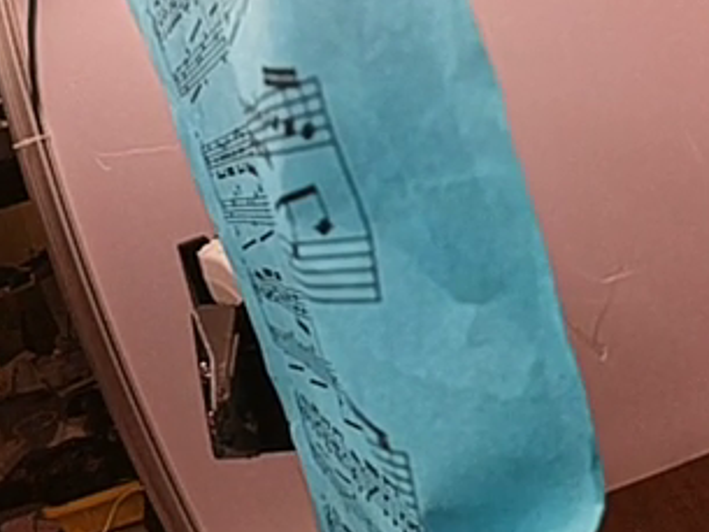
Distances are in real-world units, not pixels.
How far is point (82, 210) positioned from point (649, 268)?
599 mm

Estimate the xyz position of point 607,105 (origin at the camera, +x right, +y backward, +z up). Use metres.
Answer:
(0.255, -0.757, 0.161)

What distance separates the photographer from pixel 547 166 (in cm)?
77.3

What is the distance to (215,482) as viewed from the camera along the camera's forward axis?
862mm

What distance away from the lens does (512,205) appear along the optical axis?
6.7 centimetres

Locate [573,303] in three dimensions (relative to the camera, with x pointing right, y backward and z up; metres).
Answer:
(0.227, -0.804, -0.041)

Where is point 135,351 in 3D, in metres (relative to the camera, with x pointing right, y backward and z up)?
(-0.235, -0.830, -0.095)

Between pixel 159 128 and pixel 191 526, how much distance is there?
442 mm

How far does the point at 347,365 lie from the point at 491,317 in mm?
18

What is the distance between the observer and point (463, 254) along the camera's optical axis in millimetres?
70

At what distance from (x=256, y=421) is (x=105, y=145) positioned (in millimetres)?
540

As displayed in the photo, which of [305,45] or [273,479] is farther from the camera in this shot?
[273,479]

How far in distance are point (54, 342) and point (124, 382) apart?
1.809ft

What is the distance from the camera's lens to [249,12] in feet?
0.253

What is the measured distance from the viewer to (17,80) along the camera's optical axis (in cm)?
75.7

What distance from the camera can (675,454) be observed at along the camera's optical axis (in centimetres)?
83.9

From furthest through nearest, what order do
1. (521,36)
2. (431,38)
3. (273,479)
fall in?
(273,479) → (521,36) → (431,38)

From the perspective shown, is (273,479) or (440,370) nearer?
(440,370)

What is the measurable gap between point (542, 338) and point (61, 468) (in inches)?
42.77

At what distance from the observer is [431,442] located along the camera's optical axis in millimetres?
78

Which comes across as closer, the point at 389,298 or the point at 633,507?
the point at 389,298

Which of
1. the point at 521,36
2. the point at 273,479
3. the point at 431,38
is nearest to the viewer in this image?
the point at 431,38

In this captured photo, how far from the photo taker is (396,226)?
7.2 cm
